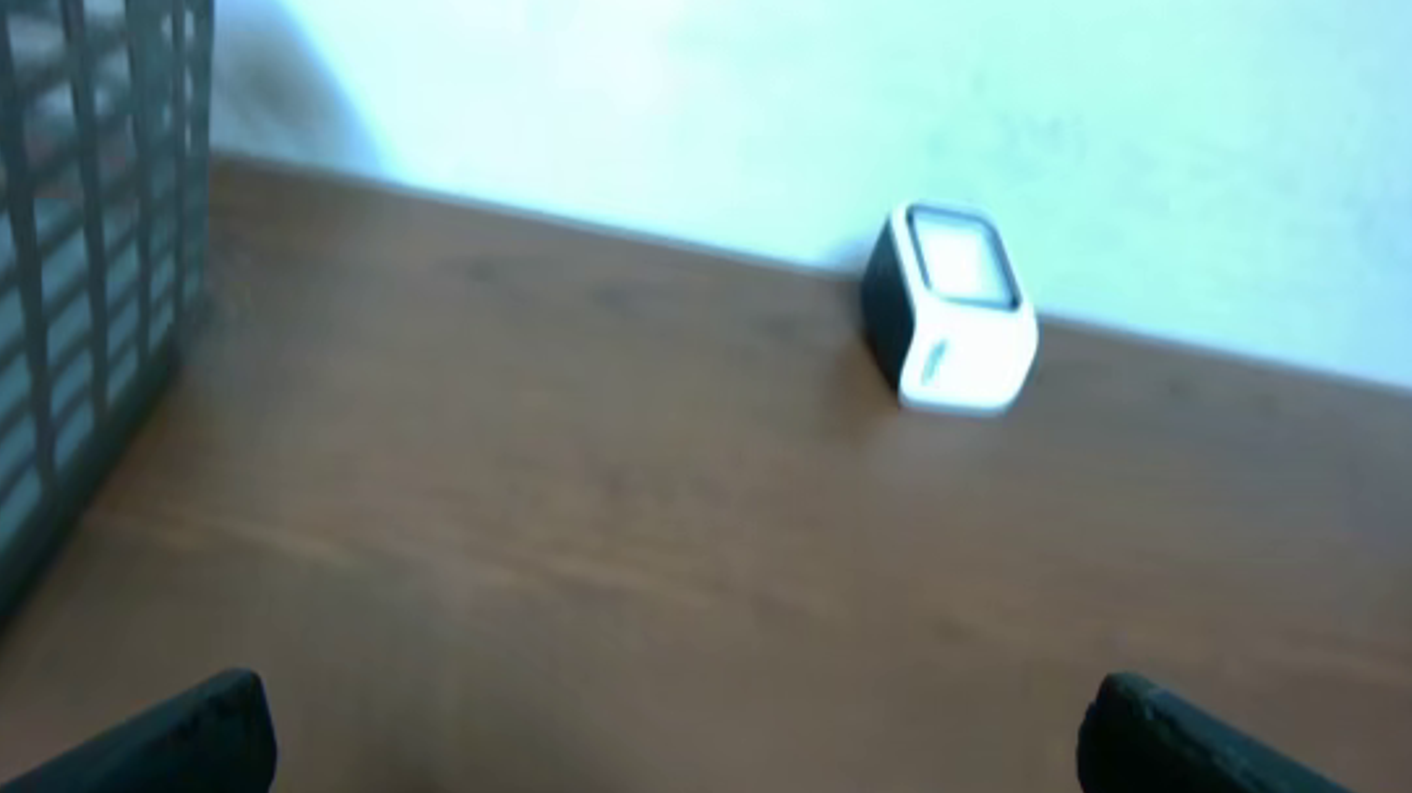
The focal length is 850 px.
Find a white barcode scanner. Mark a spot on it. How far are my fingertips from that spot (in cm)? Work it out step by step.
Where the fingertips would meet: pixel (666, 719), depth ≈ 9.5 cm
White barcode scanner: pixel (943, 301), depth ≈ 51.9 cm
Ahead = object depth - fingertip depth = 51.9 - 9.5 = 42.4 cm
Right of the fingertips ≈ 16.5 cm
Down from the fingertips ≈ -10.6 cm
Total distance = √(ahead² + right² + down²) = √(42.4² + 16.5² + (-10.6)²) = 46.7 cm
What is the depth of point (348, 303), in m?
0.483
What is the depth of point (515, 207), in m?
0.626
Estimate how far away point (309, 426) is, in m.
0.399
